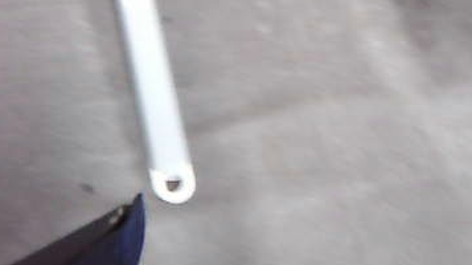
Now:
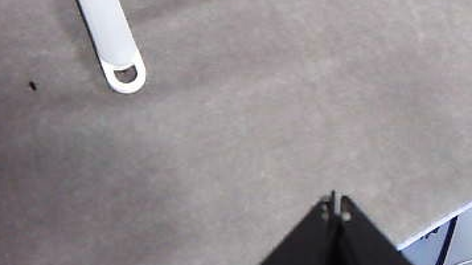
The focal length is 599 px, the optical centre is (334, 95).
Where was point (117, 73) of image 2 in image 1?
[167, 183]
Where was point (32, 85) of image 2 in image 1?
[87, 188]
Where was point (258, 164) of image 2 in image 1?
out of view
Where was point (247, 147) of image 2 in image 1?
out of view
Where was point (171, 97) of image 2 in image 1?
[212, 209]
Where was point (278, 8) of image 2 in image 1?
[320, 131]
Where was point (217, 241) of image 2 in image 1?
out of view
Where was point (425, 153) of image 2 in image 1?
out of view
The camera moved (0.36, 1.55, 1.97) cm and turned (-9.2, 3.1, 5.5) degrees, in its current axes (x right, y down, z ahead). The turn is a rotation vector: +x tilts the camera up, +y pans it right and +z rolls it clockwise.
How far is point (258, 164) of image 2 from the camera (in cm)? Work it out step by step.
Same point in image 1: out of view, so can't triangulate
Depth by eye ≈ 31.7 cm
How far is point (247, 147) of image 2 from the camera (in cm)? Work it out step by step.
Same point in image 1: out of view, so can't triangulate
Depth by eye ≈ 31.8 cm
